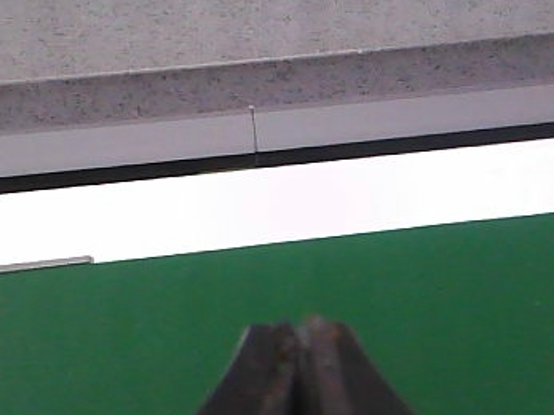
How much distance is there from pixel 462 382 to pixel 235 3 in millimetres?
375

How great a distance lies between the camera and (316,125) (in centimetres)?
59.6

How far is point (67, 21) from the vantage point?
615 millimetres

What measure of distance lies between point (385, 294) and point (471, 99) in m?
0.245

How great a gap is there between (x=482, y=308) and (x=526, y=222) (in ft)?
0.238

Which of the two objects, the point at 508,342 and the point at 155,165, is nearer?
the point at 508,342

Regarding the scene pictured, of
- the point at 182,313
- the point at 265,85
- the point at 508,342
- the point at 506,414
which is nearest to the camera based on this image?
the point at 506,414

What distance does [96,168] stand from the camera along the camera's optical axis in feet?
1.998

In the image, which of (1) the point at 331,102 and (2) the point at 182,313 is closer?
(2) the point at 182,313

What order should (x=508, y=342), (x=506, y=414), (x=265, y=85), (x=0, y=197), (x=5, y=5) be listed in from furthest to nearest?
(x=5, y=5) > (x=0, y=197) > (x=265, y=85) > (x=508, y=342) > (x=506, y=414)

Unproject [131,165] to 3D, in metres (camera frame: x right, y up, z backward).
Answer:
(-0.113, 0.033, -0.609)

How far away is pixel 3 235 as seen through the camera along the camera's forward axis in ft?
1.855

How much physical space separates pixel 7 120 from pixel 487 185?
35.0 cm

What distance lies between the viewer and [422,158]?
601mm

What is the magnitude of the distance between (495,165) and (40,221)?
1.117ft

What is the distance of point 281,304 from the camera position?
401 mm

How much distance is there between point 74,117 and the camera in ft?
1.858

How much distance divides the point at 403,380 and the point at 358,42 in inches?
10.97

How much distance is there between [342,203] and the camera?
1.857ft

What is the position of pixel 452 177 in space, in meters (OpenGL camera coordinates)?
(0.131, 0.022, -0.580)

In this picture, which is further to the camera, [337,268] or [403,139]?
[403,139]

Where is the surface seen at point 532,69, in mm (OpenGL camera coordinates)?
(186, 101, -566)

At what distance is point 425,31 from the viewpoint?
0.561m
